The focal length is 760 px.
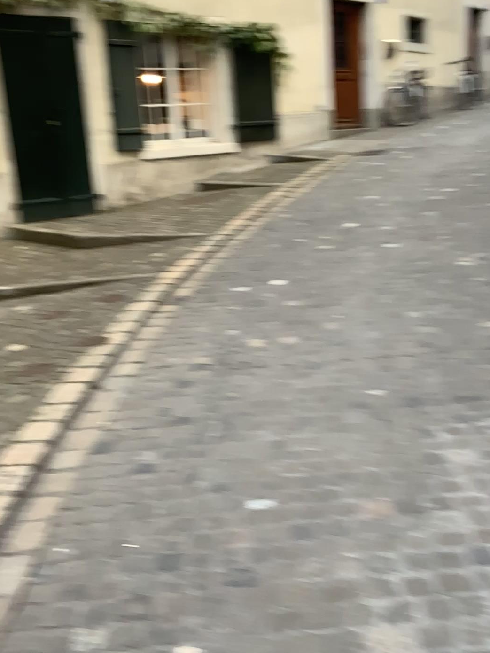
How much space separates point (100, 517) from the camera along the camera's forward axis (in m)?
2.61

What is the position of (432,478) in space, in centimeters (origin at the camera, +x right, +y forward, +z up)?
(64, 262, -52)

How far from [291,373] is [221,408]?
48cm

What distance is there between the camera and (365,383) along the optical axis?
3496 mm

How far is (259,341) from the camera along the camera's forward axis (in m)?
4.22

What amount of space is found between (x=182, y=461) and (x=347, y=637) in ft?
3.86

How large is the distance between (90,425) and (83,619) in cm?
133

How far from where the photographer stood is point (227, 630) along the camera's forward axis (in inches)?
78.5

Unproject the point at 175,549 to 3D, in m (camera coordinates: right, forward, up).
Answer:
(-0.22, 2.38, -0.69)

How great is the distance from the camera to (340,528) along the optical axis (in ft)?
7.85

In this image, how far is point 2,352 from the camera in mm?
4438

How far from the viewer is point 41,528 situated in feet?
8.42

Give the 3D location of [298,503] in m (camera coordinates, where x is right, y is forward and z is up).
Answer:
(0.18, 2.56, -0.59)

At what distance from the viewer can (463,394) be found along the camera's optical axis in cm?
326

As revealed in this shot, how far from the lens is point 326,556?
2.26 metres
